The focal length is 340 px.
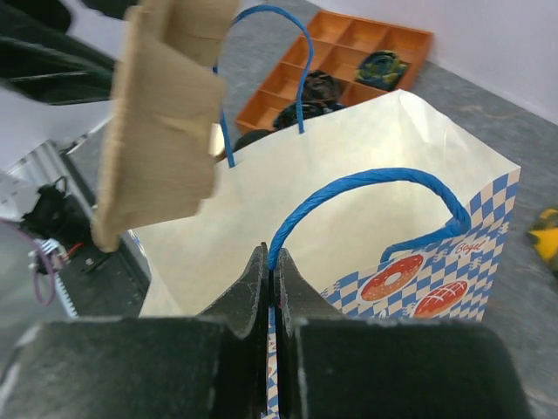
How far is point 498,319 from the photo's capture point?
18.59 inches

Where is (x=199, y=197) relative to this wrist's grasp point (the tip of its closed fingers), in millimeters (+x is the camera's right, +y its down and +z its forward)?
(-34, -26, 8)

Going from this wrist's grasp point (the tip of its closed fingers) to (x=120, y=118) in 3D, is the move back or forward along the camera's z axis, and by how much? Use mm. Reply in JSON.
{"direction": "back", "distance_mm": 31}

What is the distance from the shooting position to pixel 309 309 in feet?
0.272

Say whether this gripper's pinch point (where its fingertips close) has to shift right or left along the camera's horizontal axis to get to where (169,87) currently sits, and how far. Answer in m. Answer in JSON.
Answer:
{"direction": "left", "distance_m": 0.041}

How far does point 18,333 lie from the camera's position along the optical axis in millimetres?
624

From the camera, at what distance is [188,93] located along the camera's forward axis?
0.143m

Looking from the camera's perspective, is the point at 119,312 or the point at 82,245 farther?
the point at 82,245

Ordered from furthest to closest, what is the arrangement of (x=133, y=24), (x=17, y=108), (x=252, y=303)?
(x=17, y=108)
(x=133, y=24)
(x=252, y=303)

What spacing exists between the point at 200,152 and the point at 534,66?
0.653 meters

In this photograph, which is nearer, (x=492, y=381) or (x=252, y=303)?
(x=492, y=381)

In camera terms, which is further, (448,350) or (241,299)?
(241,299)

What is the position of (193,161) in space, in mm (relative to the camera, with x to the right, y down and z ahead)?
(-36, -21, 148)

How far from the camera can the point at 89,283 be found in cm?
63.6

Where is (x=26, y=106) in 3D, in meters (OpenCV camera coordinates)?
(-0.573, -0.238, 0.771)

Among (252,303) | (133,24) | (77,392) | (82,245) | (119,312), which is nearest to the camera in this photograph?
(77,392)

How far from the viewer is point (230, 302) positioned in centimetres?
8.8

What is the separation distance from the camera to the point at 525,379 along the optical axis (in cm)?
43.7

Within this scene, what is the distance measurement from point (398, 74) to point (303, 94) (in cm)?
18.1

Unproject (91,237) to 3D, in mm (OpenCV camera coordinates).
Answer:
(-372, 55, 676)

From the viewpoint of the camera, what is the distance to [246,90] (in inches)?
30.50

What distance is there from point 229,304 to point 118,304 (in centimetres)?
60.2

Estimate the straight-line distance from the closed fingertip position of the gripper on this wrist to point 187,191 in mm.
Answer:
47

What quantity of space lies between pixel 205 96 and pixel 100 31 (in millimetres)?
808

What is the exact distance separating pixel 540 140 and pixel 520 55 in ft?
0.480

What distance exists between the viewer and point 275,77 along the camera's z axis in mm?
724

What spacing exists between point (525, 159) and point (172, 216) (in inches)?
24.65
